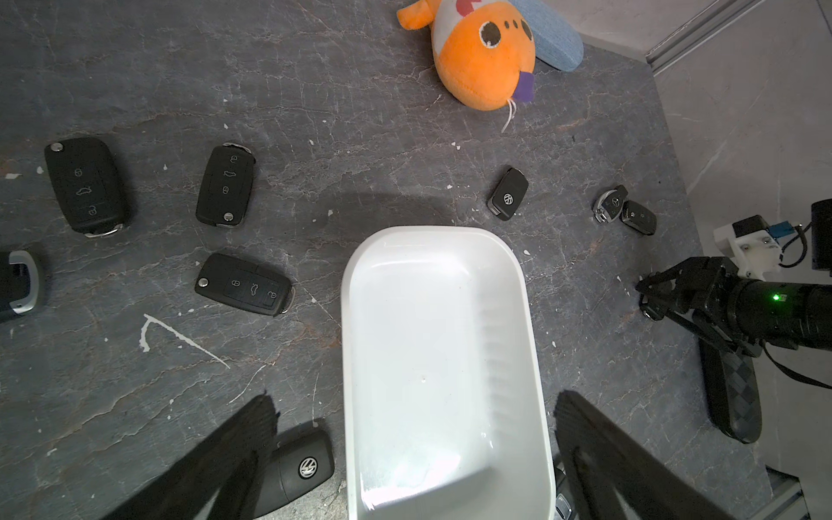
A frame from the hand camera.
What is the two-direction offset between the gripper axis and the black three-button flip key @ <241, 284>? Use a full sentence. To line the gripper up with the black three-button flip key @ <241, 284> in its own frame, it should move 13.5cm to the left and 3.7cm down.
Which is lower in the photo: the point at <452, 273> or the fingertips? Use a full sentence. In the photo, the fingertips appear lower than the point at <452, 273>.
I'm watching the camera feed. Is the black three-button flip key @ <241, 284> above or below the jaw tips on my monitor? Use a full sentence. The black three-button flip key @ <241, 284> appears above the jaw tips in the 2D image.
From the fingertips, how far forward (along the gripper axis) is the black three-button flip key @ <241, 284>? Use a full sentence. The axial distance from the jaws to the black three-button flip key @ <241, 284> is 12.8cm.
